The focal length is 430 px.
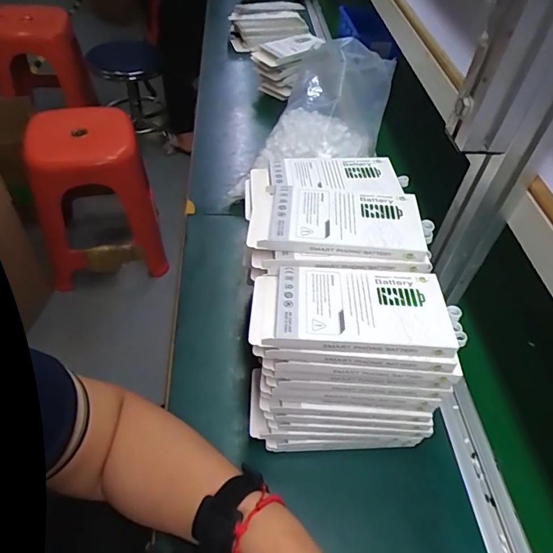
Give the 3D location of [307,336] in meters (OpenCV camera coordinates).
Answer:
(0.023, 0.043, 0.312)

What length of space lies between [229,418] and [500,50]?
398 mm

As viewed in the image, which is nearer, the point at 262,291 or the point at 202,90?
the point at 262,291

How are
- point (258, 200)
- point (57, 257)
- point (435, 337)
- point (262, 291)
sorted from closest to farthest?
point (435, 337)
point (262, 291)
point (258, 200)
point (57, 257)

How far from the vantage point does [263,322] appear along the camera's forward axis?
327mm

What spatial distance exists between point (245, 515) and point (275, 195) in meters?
0.268

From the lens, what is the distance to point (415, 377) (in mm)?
333

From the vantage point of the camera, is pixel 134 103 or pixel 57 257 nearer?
pixel 57 257

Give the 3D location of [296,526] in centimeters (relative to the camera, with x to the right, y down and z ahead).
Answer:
(1.4, 17.4, 30.0)

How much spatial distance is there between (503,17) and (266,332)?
27.6 cm

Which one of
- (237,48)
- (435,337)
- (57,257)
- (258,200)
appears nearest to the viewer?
(435,337)

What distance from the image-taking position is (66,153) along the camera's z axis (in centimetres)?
113.9

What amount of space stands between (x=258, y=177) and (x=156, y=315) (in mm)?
1049

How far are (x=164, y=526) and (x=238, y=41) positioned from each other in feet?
3.460

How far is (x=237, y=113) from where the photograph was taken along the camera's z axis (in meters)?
0.867

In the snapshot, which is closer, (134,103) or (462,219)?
(462,219)

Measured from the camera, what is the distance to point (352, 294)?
0.345 m

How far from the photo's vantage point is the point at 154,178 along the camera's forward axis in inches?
65.34

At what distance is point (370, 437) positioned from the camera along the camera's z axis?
410mm

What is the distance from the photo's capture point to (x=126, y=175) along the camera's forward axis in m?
1.174

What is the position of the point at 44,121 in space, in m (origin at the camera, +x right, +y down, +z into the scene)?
(-0.632, -0.422, 1.173)

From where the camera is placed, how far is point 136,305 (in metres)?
1.417

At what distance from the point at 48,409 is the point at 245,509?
0.549ft
